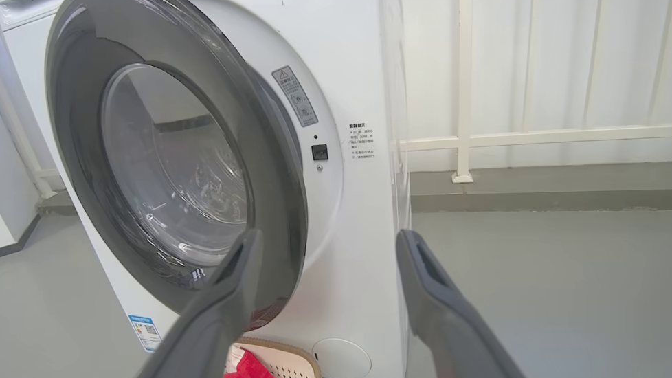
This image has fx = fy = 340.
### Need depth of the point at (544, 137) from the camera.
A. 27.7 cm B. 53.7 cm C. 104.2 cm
C

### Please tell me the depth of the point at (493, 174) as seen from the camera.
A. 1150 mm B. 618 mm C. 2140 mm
A

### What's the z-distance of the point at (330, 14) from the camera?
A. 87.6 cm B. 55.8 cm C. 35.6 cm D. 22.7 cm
C

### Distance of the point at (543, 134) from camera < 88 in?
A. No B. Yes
B

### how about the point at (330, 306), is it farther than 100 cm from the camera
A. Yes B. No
B

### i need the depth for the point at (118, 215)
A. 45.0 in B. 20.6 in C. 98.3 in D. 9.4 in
B

